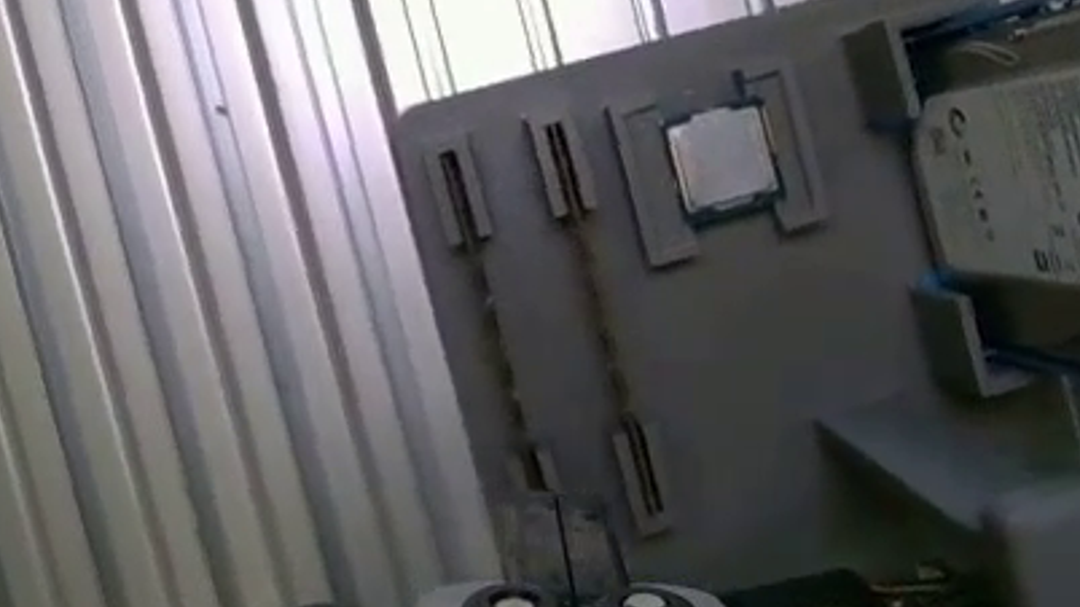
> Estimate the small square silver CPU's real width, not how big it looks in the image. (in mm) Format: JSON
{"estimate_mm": 34}
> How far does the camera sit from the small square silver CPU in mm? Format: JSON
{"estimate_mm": 359}
